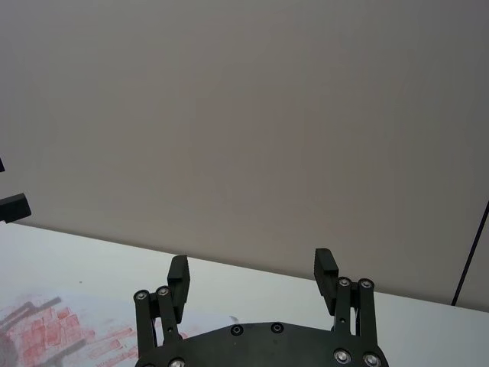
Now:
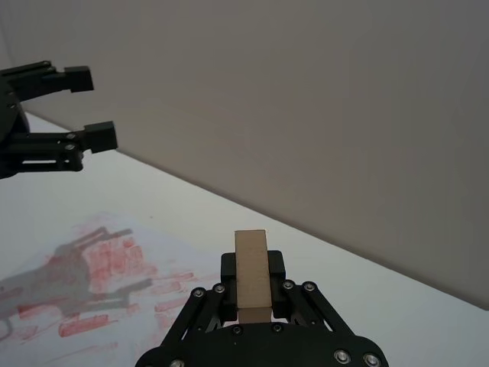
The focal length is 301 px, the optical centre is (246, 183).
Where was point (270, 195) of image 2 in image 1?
[197, 242]
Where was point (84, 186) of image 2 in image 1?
[10, 269]
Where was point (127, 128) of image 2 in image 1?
[54, 205]
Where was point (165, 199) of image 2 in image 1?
[98, 265]
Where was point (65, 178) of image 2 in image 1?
out of view
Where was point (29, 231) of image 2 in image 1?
out of view
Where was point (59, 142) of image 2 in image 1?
out of view
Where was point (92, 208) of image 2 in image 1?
[20, 289]
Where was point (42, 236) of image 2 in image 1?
out of view
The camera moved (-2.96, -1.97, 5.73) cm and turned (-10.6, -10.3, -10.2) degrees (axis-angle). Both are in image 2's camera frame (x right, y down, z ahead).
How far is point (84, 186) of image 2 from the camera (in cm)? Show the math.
Match in image 1: (10, 269)
Lens distortion: small
With the camera's turn undone = (10, 269) rotated by (10.6, 10.3, 10.2) degrees = (86, 173)
Disparity in y = 173 - 186 = -13 px
Pixels from centre = 173 - 183 = -10 px
Depth = (focal length · move down - pixels from centre · move ahead) / disparity = (301 · (-1.97) - (-10) · 5.73) / (-13) = (-592.97 - (-57.3)) / (-13) = -535.67 / (-13) = 41.2 cm
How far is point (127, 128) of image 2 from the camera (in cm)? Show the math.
Match in image 1: (54, 205)
Lens distortion: small
With the camera's turn undone = (54, 205) rotated by (10.6, 10.3, 10.2) degrees = (125, 123)
Disparity in y = 123 - 128 = -5 px, too small to triangulate
Depth by eye ≈ 47.8 cm
